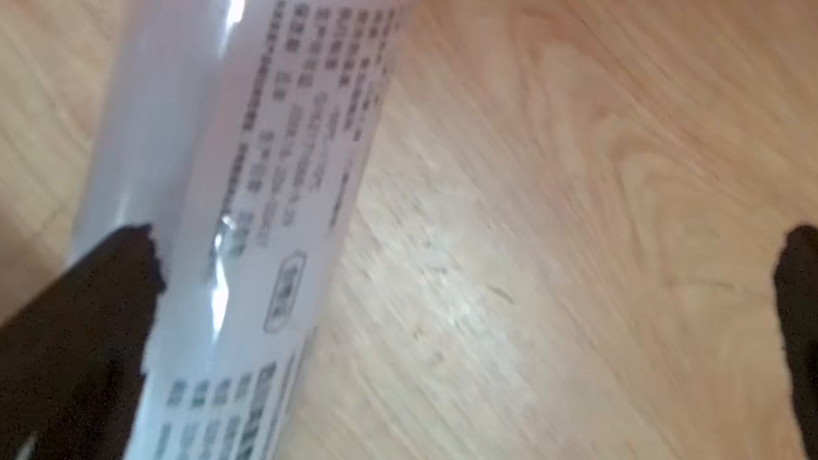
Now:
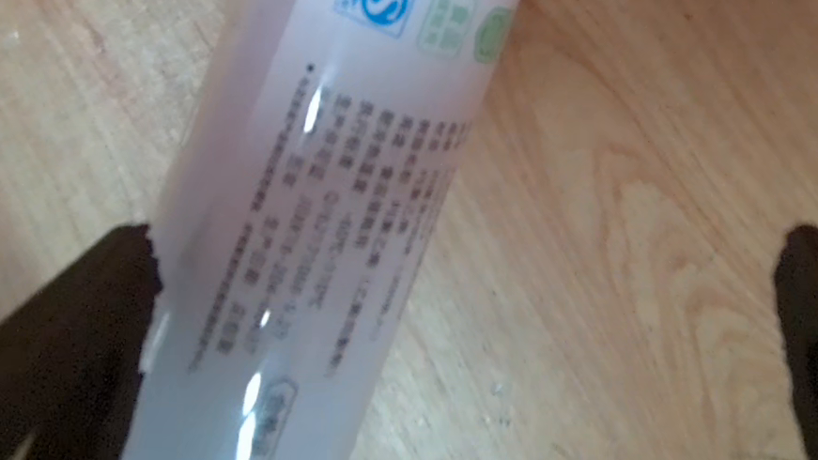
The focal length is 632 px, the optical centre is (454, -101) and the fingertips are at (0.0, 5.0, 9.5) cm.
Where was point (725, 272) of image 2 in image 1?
[647, 118]
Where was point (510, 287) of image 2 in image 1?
[435, 150]
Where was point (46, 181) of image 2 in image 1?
out of view
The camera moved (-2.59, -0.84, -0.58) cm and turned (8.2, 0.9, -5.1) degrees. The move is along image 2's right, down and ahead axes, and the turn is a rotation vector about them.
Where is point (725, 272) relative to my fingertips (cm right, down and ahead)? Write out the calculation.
Same point in image 1: (647, 118)
Lens distortion: small
Corrected for the turn = (647, 118) rotated by (-8.2, -0.9, 5.1) degrees = (623, 241)
Parallax in x = 623 − 725 = -102 px
Pixels from centre = 623 − 454 = 169 px
Depth = (focal length × move right − pixels from centre × move ahead) ÷ parallax = (632 × (-2.59) − 169 × (-0.58)) ÷ (-102) = (-1636.88 − (-98.02)) ÷ (-102) = -1538.86 ÷ (-102) = 15.1 cm
Right of the camera ≈ 6.5 cm
Down from the camera ≈ 8.4 cm
Offset = (right, down, depth) − fingertips = (6.5, 8.4, 15.1) − (0.0, 5.0, 9.5) = (6.5, 3.4, 5.6) cm
Between the fingers? no
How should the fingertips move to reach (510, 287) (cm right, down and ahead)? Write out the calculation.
Same point in image 1: (435, 150)
Lens distortion: small
Corrected for the turn = (435, 150) rotated by (-8.2, -0.9, 5.1) degrees = (395, 259)
Parallax in x = 395 − 510 = -115 px
Pixels from centre = 395 − 454 = -59 px
Depth = (focal length × move right − pixels from centre × move ahead) ÷ parallax = (632 × (-2.59) − (-59) × (-0.58)) ÷ (-115) = (-1636.88 − 34.22) ÷ (-115) = -1671.1 ÷ (-115) = 14.5 cm
Right of the camera ≈ 1.3 cm
Down from the camera ≈ 8.4 cm
Offset = (right, down, depth) − fingertips = (1.3, 8.4, 14.5) − (0.0, 5.0, 9.5) = (1.3, 3.4, 5.0) cm
Between the fingers? no
